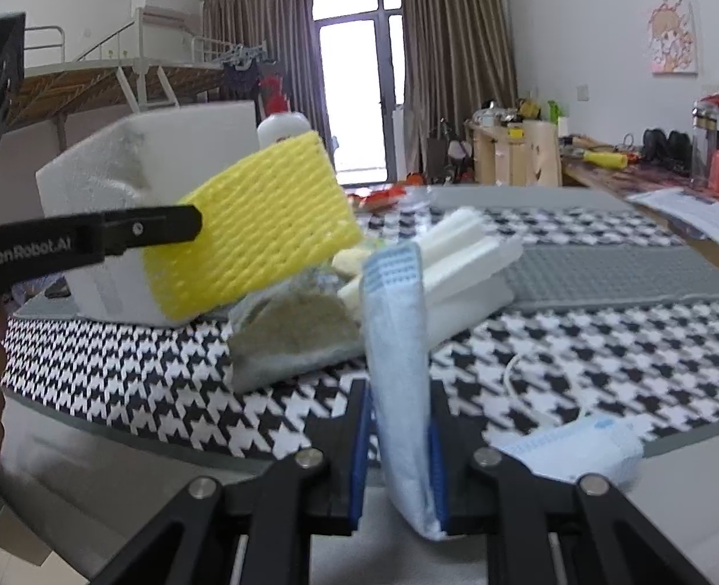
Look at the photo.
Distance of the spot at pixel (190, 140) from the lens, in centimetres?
About 23.4 centimetres from the camera.
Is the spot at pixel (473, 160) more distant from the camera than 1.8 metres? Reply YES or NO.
YES
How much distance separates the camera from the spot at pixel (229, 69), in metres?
Looks like 2.405 metres.
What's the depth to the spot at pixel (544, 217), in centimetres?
Depth: 38.0 centimetres.
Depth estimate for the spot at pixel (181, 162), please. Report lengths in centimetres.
Around 22.9 centimetres.
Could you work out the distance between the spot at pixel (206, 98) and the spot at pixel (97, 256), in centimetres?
Roughly 441.0 centimetres.
